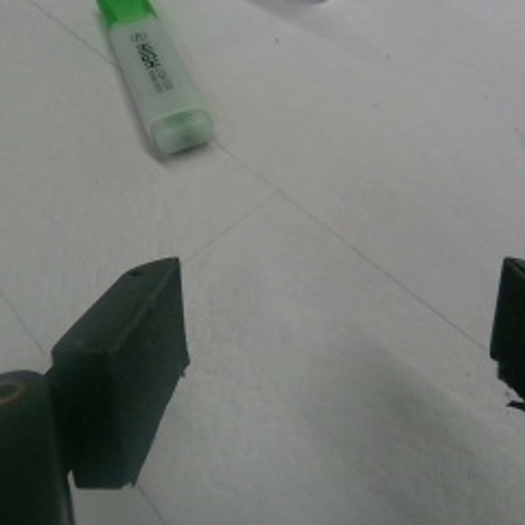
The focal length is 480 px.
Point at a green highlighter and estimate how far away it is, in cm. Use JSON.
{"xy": [158, 84], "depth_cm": 18.7}
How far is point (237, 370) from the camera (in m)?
0.14
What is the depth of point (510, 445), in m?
0.13
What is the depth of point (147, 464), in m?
0.13
